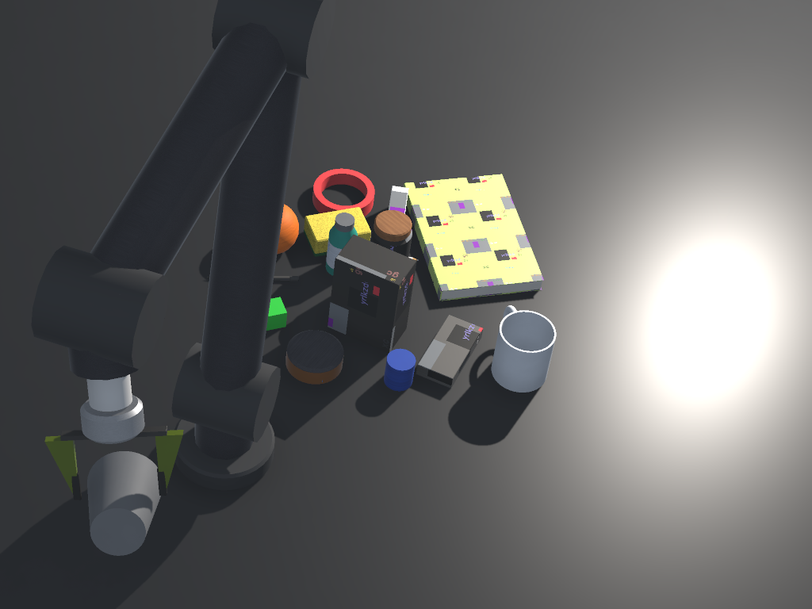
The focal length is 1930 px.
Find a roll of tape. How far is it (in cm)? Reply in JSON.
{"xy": [342, 179], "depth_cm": 315.3}
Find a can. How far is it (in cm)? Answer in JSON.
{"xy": [314, 357], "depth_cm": 284.7}
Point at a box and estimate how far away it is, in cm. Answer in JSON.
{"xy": [371, 293], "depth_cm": 284.5}
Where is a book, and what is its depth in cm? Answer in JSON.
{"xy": [472, 237], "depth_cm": 307.4}
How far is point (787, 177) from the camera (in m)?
3.29
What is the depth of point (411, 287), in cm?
287.7
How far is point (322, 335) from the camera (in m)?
2.88
